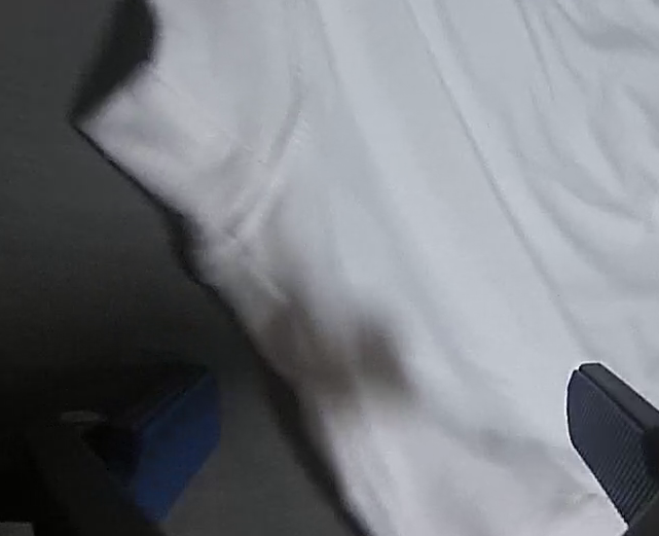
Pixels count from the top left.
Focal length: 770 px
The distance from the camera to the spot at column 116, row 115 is 134 mm.
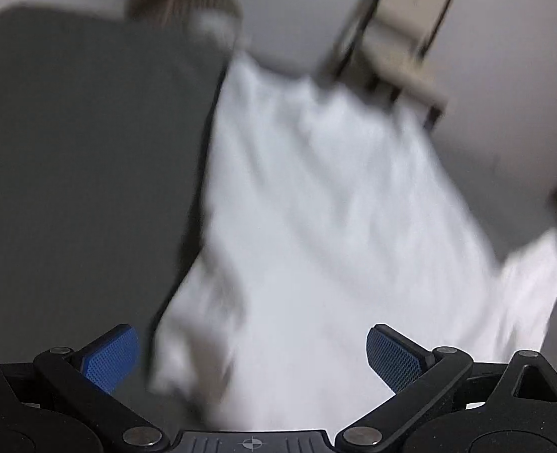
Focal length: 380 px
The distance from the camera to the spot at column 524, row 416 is 63 mm.
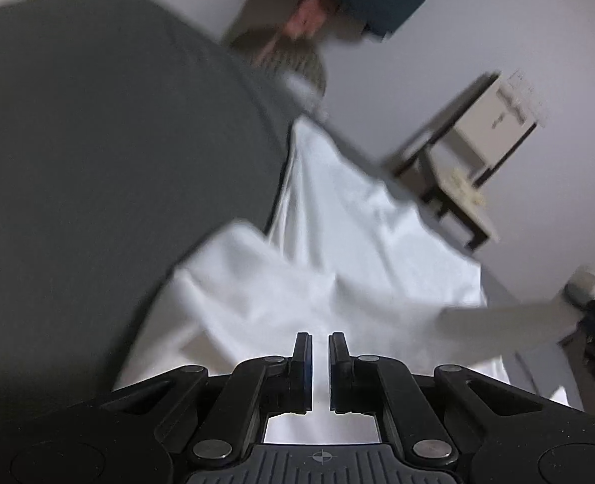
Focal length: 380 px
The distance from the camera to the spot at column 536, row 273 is 2132 mm.
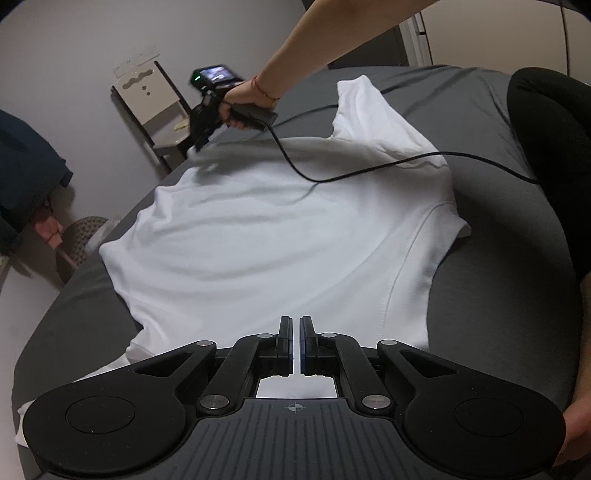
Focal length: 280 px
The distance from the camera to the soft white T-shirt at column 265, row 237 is 347 mm.
